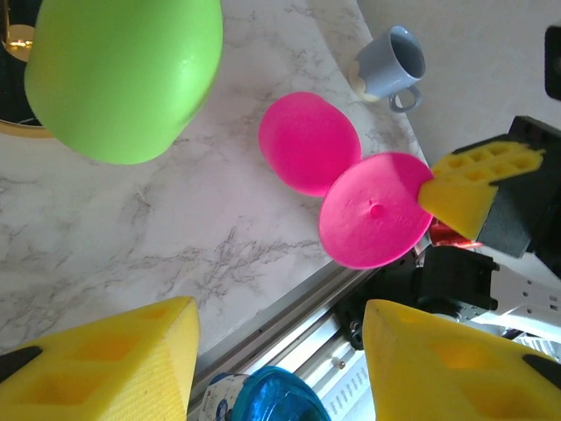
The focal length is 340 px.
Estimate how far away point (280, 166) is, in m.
0.278
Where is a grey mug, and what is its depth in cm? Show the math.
Location: (392, 60)
Opposite edges: (362, 98), (421, 52)
Apparent size = sqrt((421 - 362)^2 + (98 - 52)^2) = 75 px
True size ≈ 11.3 cm
Depth = focal length * true size / apparent size = 340 * 11.3 / 75 = 51.2 cm
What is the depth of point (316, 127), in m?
0.269
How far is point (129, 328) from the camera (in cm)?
7.2
